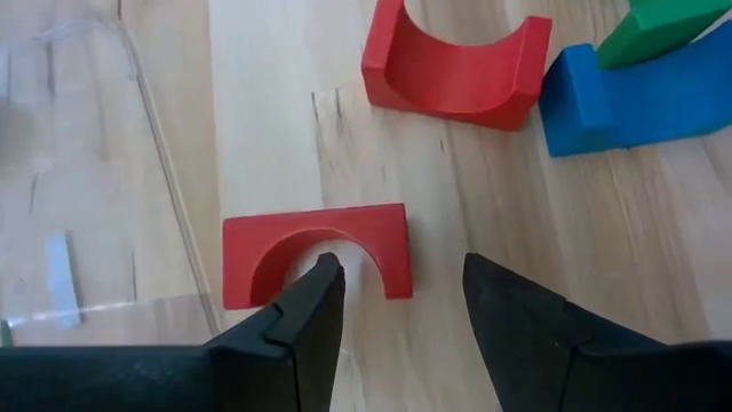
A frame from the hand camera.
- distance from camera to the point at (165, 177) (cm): 15.9
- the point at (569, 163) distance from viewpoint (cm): 14.2
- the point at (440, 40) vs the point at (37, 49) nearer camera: point at (440, 40)
